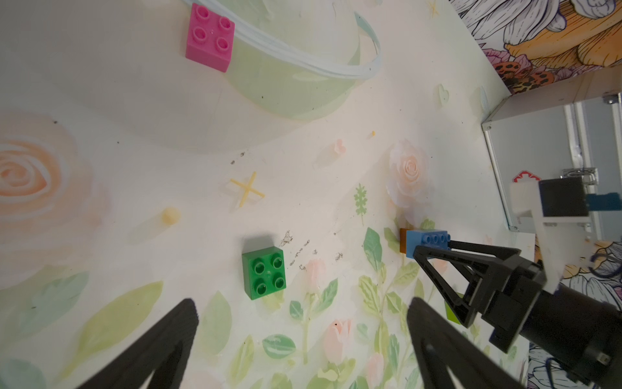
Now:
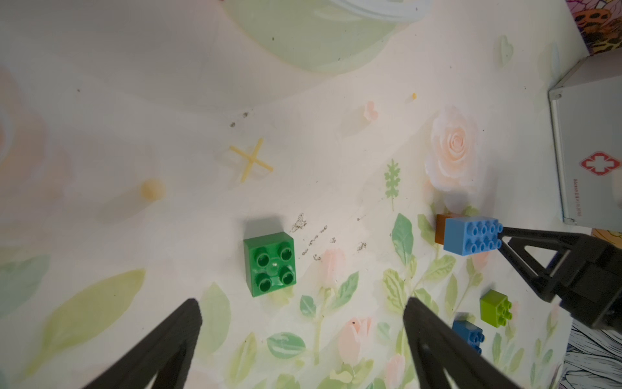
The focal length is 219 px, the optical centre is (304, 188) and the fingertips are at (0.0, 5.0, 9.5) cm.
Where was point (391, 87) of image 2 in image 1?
[354, 127]
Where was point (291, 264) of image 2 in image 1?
[281, 271]
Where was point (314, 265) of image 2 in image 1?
[300, 274]
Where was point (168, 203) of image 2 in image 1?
[182, 226]
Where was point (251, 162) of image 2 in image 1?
[247, 191]
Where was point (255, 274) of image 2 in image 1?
[253, 279]
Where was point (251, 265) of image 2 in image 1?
[250, 273]
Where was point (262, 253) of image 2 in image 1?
[259, 262]
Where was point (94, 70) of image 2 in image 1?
[129, 125]
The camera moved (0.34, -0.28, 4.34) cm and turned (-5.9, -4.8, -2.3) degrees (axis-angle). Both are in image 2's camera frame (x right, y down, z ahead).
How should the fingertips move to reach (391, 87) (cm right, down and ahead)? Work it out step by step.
Match in image 1: (354, 127)
Lens distortion: small, but non-square pixels can throw off triangulation
Depth ≈ 20.9 cm
Right of the camera ≈ 8.3 cm
Down from the camera ≈ -9.1 cm
Offset = (right, down, depth) − fingertips = (8.3, -9.1, 20.9) − (0.0, 5.0, 9.5) = (8.3, -14.1, 11.4) cm
Is that point where the fingertips would close? no
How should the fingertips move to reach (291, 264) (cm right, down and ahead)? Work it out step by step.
Match in image 1: (281, 271)
Lens distortion: small
With the camera's turn undone = (281, 271) rotated by (5.9, 4.8, 2.3) degrees = (297, 245)
Parallax in y = 245 − 264 = -19 px
Pixels from centre = 245 − 188 = 57 px
Depth = (focal length × move down − pixels from centre × move ahead) / parallax = (219 × (-0.28) − 57 × 4.34) / (-19) = (-61.32 − 247.38) / (-19) = -308.7 / (-19) = 16.2 cm
Right of the camera ≈ -1.0 cm
Down from the camera ≈ 5.3 cm
Offset = (right, down, depth) − fingertips = (-1.0, 5.3, 16.2) − (0.0, 5.0, 9.5) = (-1.0, 0.3, 6.7) cm
Is that point where the fingertips would close? no
